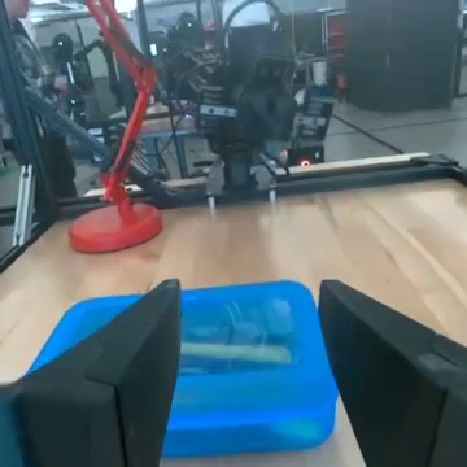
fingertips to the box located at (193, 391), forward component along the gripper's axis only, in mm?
Roughly 116 millimetres
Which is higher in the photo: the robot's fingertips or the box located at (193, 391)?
The robot's fingertips
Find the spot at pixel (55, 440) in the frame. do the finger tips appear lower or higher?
Higher
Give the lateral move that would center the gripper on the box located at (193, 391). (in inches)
1.0 inches left
